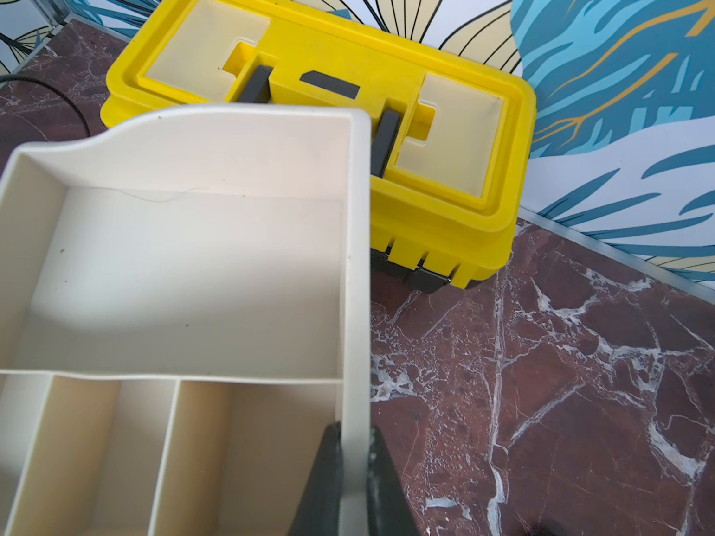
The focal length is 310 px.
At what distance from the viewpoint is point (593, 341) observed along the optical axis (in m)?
0.400

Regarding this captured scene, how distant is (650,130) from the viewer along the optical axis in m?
0.314

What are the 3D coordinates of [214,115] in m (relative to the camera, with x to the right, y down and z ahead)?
(-0.059, -0.058, 0.125)

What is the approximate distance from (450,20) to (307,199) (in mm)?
263

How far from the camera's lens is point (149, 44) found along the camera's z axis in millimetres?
253

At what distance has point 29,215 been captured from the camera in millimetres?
145

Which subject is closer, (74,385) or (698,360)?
(74,385)

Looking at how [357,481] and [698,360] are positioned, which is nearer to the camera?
[357,481]

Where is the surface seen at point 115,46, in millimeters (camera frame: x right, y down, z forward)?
(-380, -324, 472)

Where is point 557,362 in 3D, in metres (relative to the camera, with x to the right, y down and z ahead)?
(0.242, 0.107, 0.389)

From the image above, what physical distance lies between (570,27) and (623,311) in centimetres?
32.8

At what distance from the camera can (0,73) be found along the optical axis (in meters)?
0.486

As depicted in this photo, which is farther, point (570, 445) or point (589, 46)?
point (570, 445)

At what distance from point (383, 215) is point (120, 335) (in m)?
0.173

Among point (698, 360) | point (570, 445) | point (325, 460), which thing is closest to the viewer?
point (325, 460)

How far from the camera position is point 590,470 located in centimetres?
35.8

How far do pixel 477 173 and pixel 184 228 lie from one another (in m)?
0.206

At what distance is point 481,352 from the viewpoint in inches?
15.14

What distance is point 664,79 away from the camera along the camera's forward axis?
0.902 ft

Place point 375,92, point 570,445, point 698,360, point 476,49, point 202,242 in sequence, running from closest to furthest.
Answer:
point 202,242
point 375,92
point 476,49
point 570,445
point 698,360

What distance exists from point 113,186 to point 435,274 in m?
0.221

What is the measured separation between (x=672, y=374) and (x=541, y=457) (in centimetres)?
20.1

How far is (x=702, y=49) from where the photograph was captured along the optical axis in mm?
250
